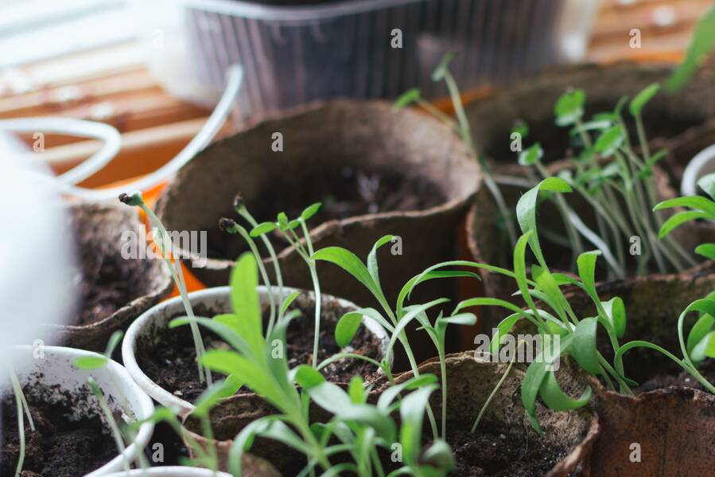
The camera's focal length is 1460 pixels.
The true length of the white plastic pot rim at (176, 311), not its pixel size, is 68 mm.
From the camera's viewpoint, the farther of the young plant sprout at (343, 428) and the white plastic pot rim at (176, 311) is the white plastic pot rim.
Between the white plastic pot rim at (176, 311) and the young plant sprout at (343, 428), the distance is 107 mm.
